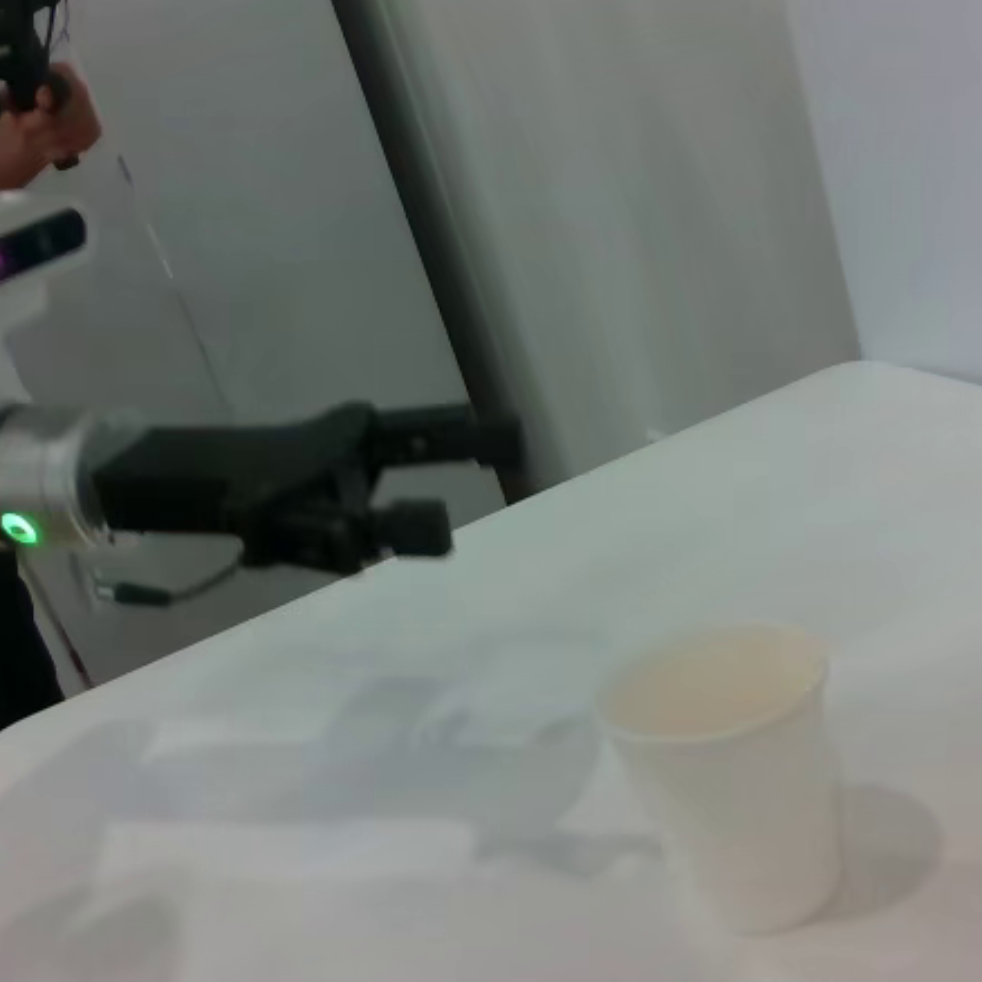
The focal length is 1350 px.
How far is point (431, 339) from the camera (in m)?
2.433
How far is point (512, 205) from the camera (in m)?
1.986
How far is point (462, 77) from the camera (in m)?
1.957
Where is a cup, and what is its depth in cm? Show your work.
Location: (727, 758)
Endpoints: (706, 630), (742, 931)
Apparent span = sqrt((742 - 706)^2 + (931 - 630)^2) = 303 px
Real span ≈ 10.0 cm
Depth = focal length * real span / apparent span = 1350 * 10.0 / 303 = 44.6 cm
